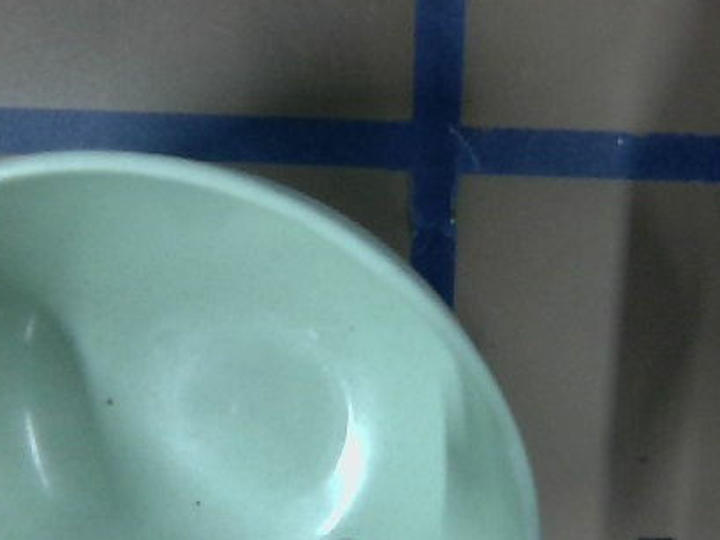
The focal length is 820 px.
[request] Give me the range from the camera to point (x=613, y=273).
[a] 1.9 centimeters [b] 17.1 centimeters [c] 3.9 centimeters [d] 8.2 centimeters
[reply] b
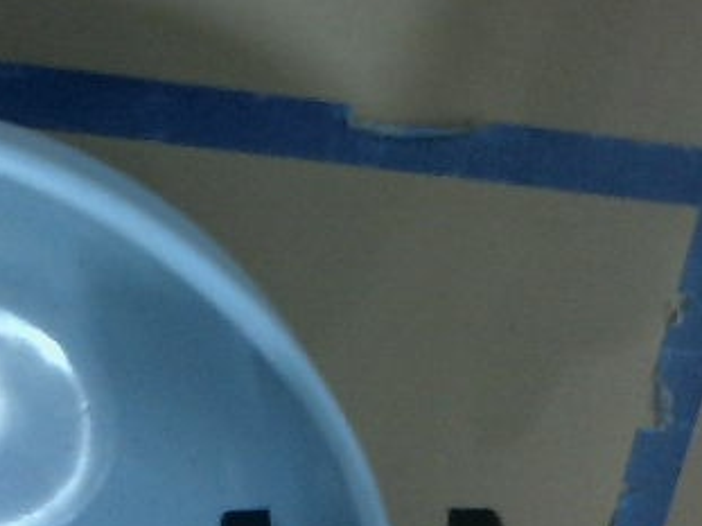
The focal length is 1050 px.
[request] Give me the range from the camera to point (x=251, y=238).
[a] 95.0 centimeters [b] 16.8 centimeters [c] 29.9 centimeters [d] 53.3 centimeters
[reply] b
